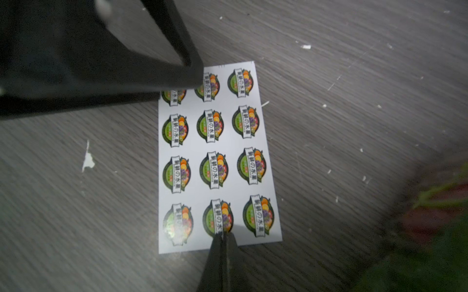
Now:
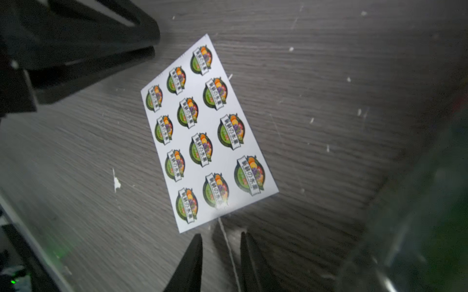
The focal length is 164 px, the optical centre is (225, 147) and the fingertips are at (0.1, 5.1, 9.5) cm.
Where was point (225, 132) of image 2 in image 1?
[246, 163]
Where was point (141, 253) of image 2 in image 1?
[101, 259]
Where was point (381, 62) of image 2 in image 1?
[384, 147]
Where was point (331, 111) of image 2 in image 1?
[345, 169]
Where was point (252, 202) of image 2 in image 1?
[255, 243]
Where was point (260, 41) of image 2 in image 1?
[301, 86]
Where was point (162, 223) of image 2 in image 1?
[146, 227]
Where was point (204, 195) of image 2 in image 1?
[203, 220]
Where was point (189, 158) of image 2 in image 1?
[198, 173]
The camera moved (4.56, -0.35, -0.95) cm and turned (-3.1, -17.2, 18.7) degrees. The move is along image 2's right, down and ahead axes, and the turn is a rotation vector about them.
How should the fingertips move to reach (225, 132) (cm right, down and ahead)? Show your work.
Match in image 1: (246, 163)
Lens distortion: small
Corrected for the turn = (246, 163) rotated by (3.1, 17.2, -18.7) degrees = (302, 138)
Disparity in x = 302 − 225 = 77 px
Pixels from centre = 302 − 225 = 77 px
Depth = (focal length × move right − pixels from centre × move ahead) ÷ disparity = (164 × 4.56 − 77 × (-0.95)) ÷ 77 = (747.84 − (-73.15)) ÷ 77 = 820.99 ÷ 77 = 10.7 cm
Right of the camera = (x − centre x) × depth ÷ focal length = (225 − 225) × 10.7 ÷ 164 = 0.0 cm
Down from the camera = (y − centre y) × depth ÷ focal length = (132 − 147) × 10.7 ÷ 164 = -1.0 cm
From the fingertips = (right, down, depth) − fingertips = (0.0, -1.0, 10.7) − (0.1, 5.1, 9.5) = (-0.1, -6.1, 1.2) cm
Is that point where the fingertips would close? no
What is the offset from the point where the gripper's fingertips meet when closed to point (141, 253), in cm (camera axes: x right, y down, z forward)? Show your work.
Match in image 1: (101, 259)
Lens distortion: small
Corrected for the turn = (101, 259) rotated by (3.1, 17.2, -18.7) degrees = (200, 255)
Disparity in x = 200 − 141 = 59 px
Pixels from centre = 200 − 225 = -25 px
Depth = (focal length × move right − pixels from centre × move ahead) ÷ disparity = (164 × 4.56 − (-25) × (-0.95)) ÷ 59 = (747.84 − 23.75) ÷ 59 = 724.09 ÷ 59 = 12.3 cm
Right of the camera ≈ -6.4 cm
Down from the camera ≈ 7.4 cm
From the fingertips = (right, down, depth) − fingertips = (-6.4, 7.4, 12.3) − (0.1, 5.1, 9.5) = (-6.5, 2.3, 2.8) cm
Is that point where the fingertips would close? no
